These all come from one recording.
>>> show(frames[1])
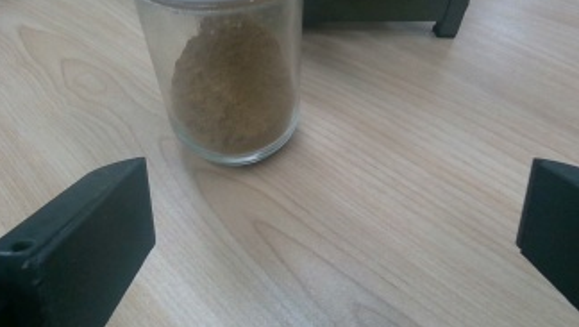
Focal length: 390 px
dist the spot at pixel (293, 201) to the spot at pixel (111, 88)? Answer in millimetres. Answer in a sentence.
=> The spot at pixel (293, 201) and the spot at pixel (111, 88) sit about 133 mm from each other.
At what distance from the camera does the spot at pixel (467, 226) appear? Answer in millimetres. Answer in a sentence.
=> Seen from the camera, the spot at pixel (467, 226) lies at a depth of 163 mm.
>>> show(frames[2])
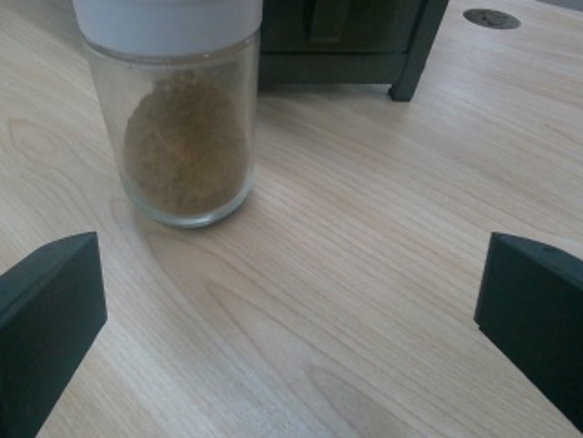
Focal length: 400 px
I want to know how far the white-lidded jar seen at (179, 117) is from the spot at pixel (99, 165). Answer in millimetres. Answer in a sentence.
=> Between the white-lidded jar seen at (179, 117) and the spot at pixel (99, 165), the distance is 94 mm.
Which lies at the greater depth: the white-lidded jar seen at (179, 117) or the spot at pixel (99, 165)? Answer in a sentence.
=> Seen from the camera, of the white-lidded jar seen at (179, 117) and the spot at pixel (99, 165) the further one is the spot at pixel (99, 165).
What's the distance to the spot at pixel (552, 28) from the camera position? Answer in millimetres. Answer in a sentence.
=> From the viewpoint of this photo, the spot at pixel (552, 28) is 395 mm away.
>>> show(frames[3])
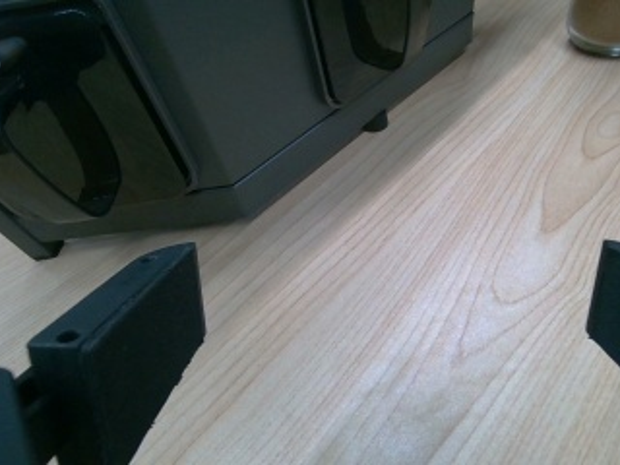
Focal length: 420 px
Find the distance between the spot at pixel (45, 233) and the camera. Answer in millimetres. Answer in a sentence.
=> From where the picture was taken, the spot at pixel (45, 233) is about 228 mm away.
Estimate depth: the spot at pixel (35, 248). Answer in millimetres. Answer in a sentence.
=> The distance from the camera to the spot at pixel (35, 248) comes out to 232 mm.
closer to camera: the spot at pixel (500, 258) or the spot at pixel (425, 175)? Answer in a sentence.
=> Depth-wise, of the spot at pixel (500, 258) and the spot at pixel (425, 175), the nearer is the spot at pixel (500, 258).
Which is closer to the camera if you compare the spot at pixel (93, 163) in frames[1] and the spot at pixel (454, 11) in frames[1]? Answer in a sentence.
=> Comparing the spot at pixel (93, 163) in frames[1] with the spot at pixel (454, 11) in frames[1], the nearer to the camera is the spot at pixel (93, 163) in frames[1].
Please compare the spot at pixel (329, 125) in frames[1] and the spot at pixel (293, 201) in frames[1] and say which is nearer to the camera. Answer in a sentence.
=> When the spot at pixel (329, 125) in frames[1] and the spot at pixel (293, 201) in frames[1] are compared by distance to the camera, the closer is the spot at pixel (293, 201) in frames[1].
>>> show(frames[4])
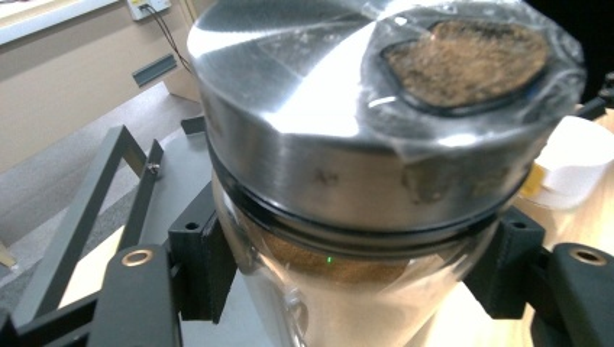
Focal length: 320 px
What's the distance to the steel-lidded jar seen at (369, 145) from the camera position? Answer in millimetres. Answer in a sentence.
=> The steel-lidded jar seen at (369, 145) is at a depth of 40 mm.
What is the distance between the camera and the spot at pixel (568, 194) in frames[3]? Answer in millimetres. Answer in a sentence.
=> Measured from the camera, the spot at pixel (568, 194) in frames[3] is 194 mm away.
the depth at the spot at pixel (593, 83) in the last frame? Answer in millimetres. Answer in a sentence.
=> The spot at pixel (593, 83) in the last frame is at a depth of 452 mm.
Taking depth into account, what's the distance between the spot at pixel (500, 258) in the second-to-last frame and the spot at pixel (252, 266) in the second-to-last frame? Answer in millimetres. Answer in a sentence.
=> The spot at pixel (252, 266) in the second-to-last frame lies at a distance from the spot at pixel (500, 258) in the second-to-last frame of about 113 mm.
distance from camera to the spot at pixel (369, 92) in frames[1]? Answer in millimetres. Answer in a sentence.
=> Along the camera's viewing axis, the spot at pixel (369, 92) in frames[1] is 222 mm out.
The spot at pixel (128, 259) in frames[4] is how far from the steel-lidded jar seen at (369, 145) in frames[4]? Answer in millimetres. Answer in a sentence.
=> The distance separating the steel-lidded jar seen at (369, 145) in frames[4] and the spot at pixel (128, 259) in frames[4] is roughly 55 mm.
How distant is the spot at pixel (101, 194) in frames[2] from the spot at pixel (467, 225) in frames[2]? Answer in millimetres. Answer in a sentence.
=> A straight line from the spot at pixel (467, 225) in frames[2] to the spot at pixel (101, 194) in frames[2] would be 181 mm long.
